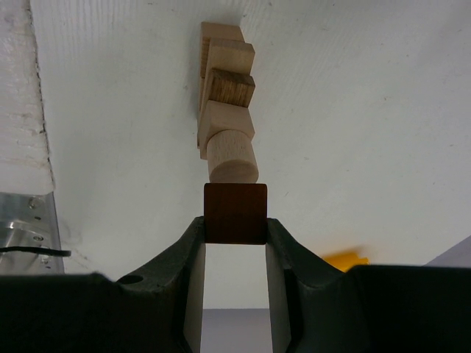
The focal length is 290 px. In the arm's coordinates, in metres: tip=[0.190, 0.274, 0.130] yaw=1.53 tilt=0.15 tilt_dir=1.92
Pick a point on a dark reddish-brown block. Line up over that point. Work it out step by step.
Dark reddish-brown block: pixel (234, 206)
Where the gripper would land: (232, 177)
Gap right in the picture ≈ -0.003 m
Gap up in the picture ≈ 0.015 m (measured parallel to the ground, though from here the point appears below the landing spot)
Picture right, in the arm's axes = (cos(yaw), sin(yaw)) = (cos(1.53), sin(1.53)) = (0.041, 0.999)
Picture up, in the arm's axes = (-sin(yaw), cos(yaw)) = (-0.999, 0.041)
Move = gap right * picture right + gap up * picture up = -0.003 * (0.041, 0.999) + 0.015 * (-0.999, 0.041) = (-0.015, -0.002) m
Target = tip + move = (0.190, 0.274) + (-0.015, -0.002) = (0.175, 0.272) m
Length of the move = sqrt((-0.015)^2 + (-0.002)^2) = 0.015 m
Already lined up (within 0.02 m)? 0.015 < 0.02, so yes
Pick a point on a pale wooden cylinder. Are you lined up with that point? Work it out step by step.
Pale wooden cylinder: pixel (231, 157)
Where the gripper would land: (232, 177)
Gap right in the picture ≈ 0.001 m
Gap up in the picture ≈ 0.011 m
Picture right, in the arm's axes = (cos(yaw), sin(yaw)) = (cos(1.53), sin(1.53)) = (0.041, 0.999)
Picture up, in the arm's axes = (-sin(yaw), cos(yaw)) = (-0.999, 0.041)
Move = gap right * picture right + gap up * picture up = 0.001 * (0.041, 0.999) + 0.011 * (-0.999, 0.041) = (-0.011, 0.001) m
Target = tip + move = (0.190, 0.274) + (-0.011, 0.001) = (0.179, 0.275) m
Length of the move = sqrt((-0.011)^2 + 0.001^2) = 0.011 m
Lined up (within 0.02 m)? 0.011 < 0.02, so yes
